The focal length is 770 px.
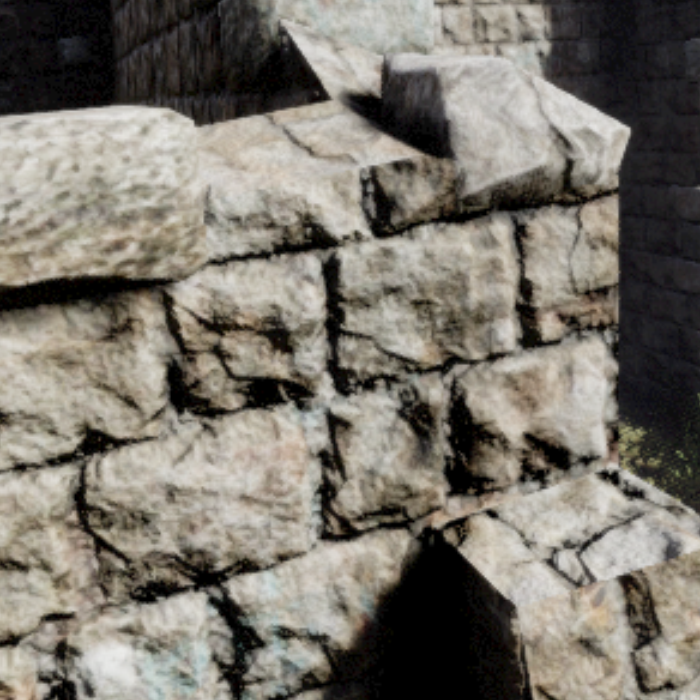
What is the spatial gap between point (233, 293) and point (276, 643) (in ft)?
3.66

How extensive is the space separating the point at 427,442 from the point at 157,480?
85 centimetres

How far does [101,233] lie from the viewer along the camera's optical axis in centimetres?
190

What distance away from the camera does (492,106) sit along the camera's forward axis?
230 cm

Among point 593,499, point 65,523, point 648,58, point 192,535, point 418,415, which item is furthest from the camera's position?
point 648,58

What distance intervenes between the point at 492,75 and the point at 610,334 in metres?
1.01

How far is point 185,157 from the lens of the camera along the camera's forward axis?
193 cm

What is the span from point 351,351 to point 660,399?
833 centimetres

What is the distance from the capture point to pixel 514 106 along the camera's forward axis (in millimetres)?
2307

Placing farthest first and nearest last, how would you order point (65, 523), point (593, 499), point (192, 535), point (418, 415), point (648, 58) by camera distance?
point (648, 58), point (593, 499), point (418, 415), point (192, 535), point (65, 523)

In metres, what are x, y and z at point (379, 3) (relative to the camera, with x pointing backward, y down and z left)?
(-3.27, -1.58, -0.14)

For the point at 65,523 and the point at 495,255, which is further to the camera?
the point at 495,255

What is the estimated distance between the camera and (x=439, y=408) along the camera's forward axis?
8.27ft

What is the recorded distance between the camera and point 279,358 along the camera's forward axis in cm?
227

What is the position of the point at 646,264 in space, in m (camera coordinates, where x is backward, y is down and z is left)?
(-9.42, -1.10, -3.66)

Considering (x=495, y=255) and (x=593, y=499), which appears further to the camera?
(x=593, y=499)

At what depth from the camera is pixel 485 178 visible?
2.30 meters

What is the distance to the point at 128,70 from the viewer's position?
752 centimetres

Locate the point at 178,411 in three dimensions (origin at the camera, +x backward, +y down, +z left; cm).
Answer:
(-220, 15, 48)

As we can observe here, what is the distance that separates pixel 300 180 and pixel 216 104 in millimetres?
2449

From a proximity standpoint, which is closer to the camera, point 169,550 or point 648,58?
point 169,550

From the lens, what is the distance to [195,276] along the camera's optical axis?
210 cm

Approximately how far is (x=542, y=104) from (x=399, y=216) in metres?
0.59
